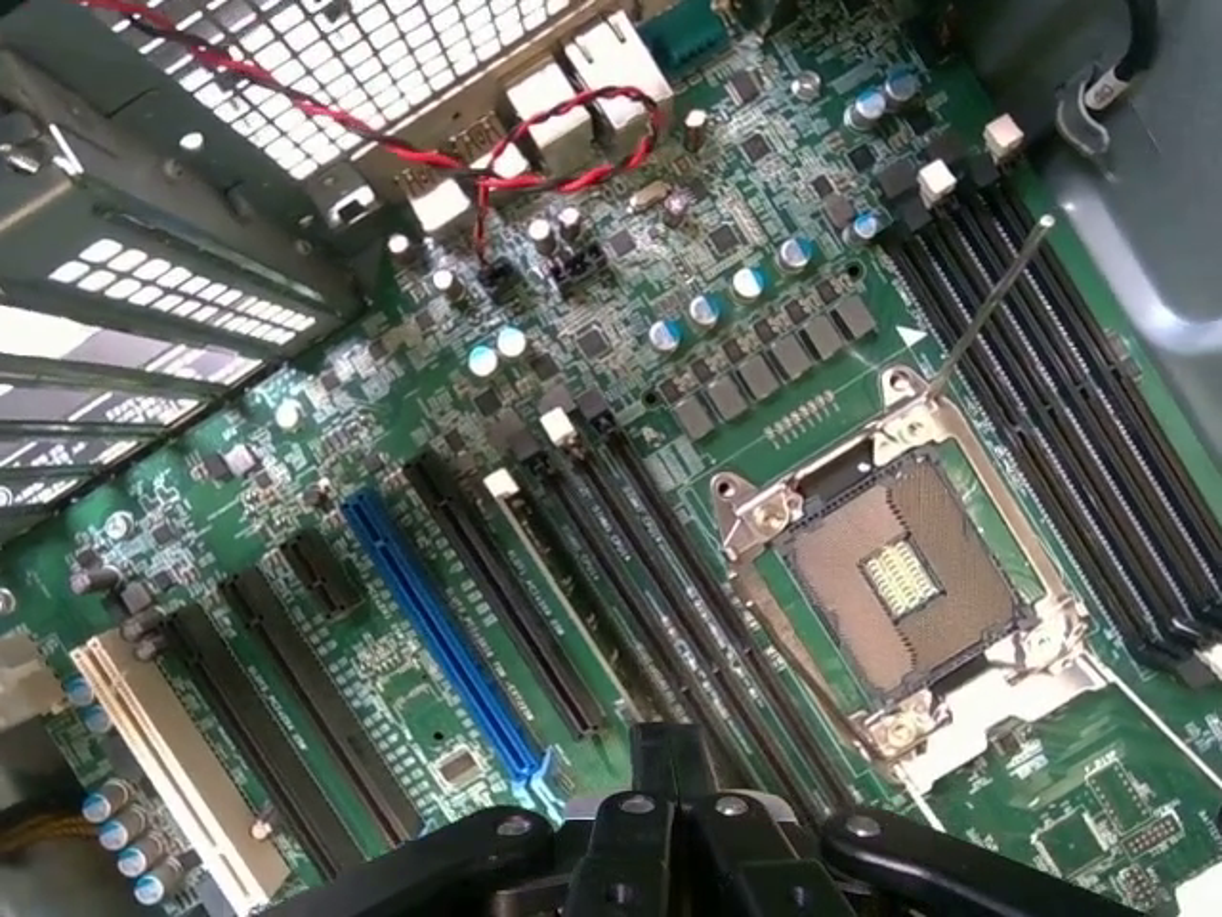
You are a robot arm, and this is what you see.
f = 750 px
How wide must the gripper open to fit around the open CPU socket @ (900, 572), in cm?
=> 7.9cm
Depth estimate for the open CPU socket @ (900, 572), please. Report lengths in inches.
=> 8.3in
